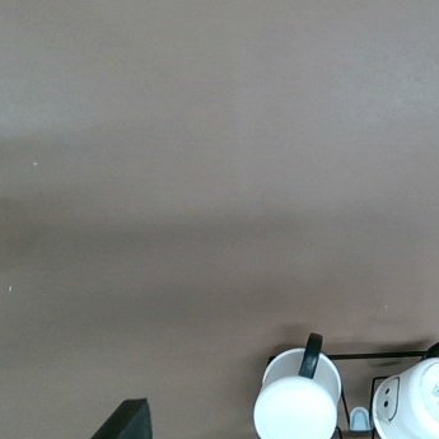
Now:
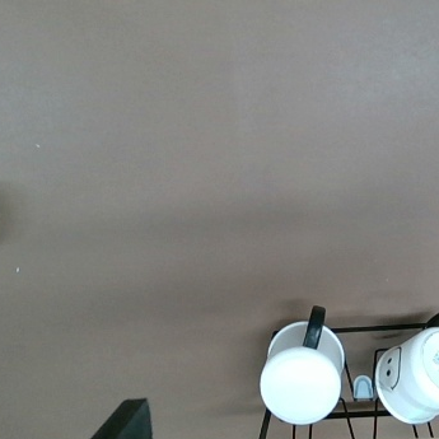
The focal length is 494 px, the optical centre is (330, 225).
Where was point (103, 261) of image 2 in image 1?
[97, 282]
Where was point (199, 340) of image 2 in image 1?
[193, 364]
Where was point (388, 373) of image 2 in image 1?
[386, 404]
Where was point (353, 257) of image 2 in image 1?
[351, 283]
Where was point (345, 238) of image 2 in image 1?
[344, 263]
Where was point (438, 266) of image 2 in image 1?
[438, 293]
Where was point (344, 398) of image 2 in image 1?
[340, 427]
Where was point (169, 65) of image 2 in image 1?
[170, 86]
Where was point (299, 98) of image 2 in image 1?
[300, 121]
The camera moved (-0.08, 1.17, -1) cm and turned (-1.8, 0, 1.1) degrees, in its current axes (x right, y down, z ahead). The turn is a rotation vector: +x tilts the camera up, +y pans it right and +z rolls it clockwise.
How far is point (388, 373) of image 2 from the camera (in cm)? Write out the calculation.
Match in image 1: (386, 404)
Lens distortion: small
With the camera's turn undone = (386, 404) rotated by (1.8, 0, -1.1) degrees = (389, 386)
Parallax in y = 386 - 373 = 13 px
Pixels from centre = 386 - 225 = 161 px
Depth = (focal length * move down - pixels from centre * move ahead) / parallax = (494 * 1.17 - 161 * (-1)) / 13 = (577.98 - (-161)) / 13 = 738.98 / 13 = 56.8 cm
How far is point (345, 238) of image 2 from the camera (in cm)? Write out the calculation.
Match in image 1: (344, 263)
Lens distortion: small
With the camera's turn undone = (344, 263) rotated by (1.8, 0, -1.1) degrees = (345, 247)
Parallax in y = 247 - 238 = 9 px, too small to triangulate
Depth by eye ~ 63.7 cm
